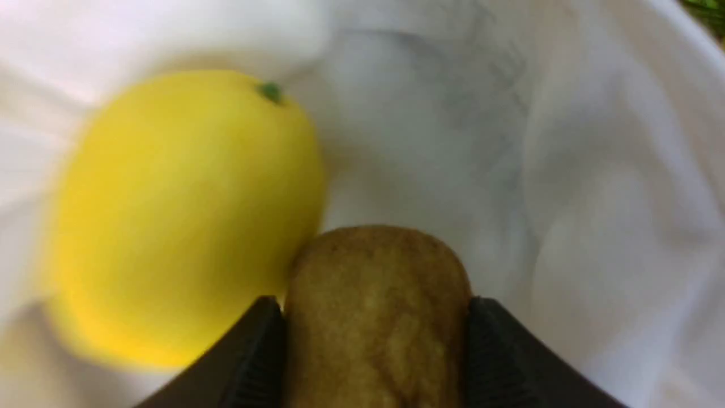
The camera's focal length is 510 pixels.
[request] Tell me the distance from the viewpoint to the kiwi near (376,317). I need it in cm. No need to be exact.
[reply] It's roughly 10 centimeters from the lens.
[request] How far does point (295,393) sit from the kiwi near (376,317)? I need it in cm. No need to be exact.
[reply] Straight line: 2 centimeters.
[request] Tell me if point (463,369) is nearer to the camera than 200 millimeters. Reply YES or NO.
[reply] YES.
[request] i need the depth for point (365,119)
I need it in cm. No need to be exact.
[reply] Its depth is about 16 centimeters.
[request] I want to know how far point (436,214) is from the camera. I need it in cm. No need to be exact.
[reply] I'd estimate 17 centimeters.
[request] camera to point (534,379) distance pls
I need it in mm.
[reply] That's 81 millimeters.
